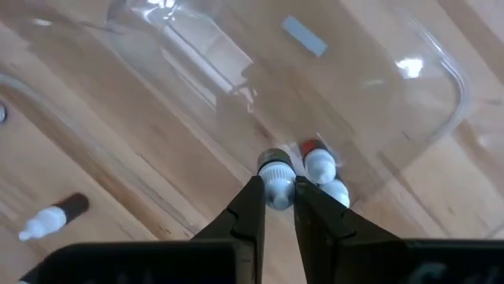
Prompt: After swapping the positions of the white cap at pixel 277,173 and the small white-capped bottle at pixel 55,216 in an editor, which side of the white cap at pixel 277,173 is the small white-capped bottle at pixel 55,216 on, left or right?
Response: Right

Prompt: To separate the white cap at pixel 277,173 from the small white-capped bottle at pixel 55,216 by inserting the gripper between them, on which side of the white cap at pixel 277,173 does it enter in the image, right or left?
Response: Left

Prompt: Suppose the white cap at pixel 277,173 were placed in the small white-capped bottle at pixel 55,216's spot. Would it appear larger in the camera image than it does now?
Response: No

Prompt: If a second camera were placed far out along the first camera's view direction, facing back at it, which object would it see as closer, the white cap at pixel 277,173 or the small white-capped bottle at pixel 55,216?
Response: The small white-capped bottle

